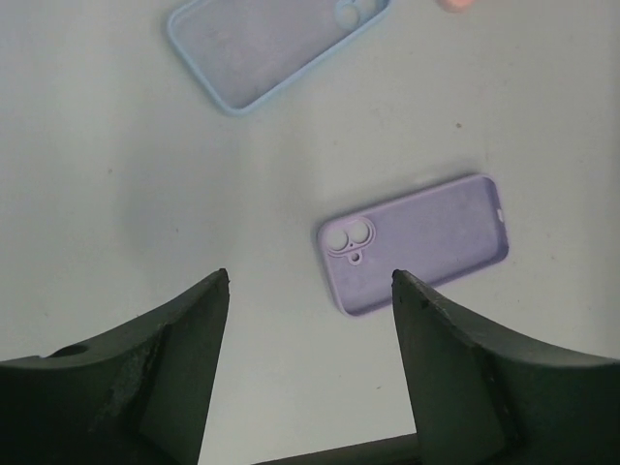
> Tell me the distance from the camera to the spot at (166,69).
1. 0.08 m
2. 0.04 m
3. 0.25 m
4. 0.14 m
3.
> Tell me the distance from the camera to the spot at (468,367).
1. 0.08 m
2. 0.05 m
1.
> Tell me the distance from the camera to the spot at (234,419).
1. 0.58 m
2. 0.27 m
2.
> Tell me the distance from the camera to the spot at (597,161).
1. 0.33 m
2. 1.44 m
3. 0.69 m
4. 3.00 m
1.
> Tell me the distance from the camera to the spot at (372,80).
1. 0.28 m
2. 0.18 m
1.
